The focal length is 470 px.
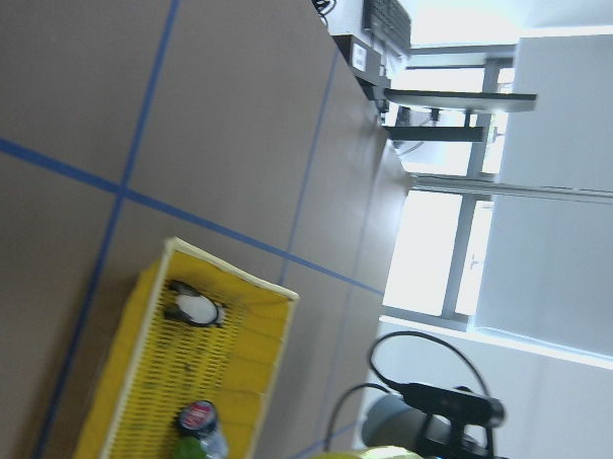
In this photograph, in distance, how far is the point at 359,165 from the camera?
2.820 feet

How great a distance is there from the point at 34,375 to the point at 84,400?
57mm

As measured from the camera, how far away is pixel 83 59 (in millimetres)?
394

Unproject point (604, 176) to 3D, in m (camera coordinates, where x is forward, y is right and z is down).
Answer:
(1.299, 0.822, -0.145)

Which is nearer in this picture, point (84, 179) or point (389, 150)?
point (84, 179)

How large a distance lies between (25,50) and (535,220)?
1.333m

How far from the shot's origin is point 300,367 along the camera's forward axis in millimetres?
728

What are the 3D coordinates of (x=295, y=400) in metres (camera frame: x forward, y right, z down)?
(0.726, -0.017, 0.264)

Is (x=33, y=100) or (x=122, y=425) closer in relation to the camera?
(x=33, y=100)

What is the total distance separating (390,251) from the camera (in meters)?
1.007

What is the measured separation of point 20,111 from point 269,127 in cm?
31.4

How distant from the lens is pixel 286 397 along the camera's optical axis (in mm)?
707

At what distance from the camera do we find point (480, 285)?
1.390 m

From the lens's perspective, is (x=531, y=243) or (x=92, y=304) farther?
(x=531, y=243)

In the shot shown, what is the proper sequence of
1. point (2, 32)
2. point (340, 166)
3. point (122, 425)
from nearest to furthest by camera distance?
1. point (2, 32)
2. point (122, 425)
3. point (340, 166)

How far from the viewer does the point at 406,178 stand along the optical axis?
106.0 cm

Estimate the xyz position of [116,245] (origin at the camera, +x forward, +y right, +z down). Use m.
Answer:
(0.429, -0.174, 0.015)

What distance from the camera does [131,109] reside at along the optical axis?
437 millimetres

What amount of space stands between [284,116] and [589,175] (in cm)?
105.8

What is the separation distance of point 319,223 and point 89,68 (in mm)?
420

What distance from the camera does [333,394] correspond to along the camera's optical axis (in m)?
0.822

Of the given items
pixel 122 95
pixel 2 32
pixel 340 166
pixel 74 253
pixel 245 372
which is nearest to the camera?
pixel 2 32

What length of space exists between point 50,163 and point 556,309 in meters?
1.314
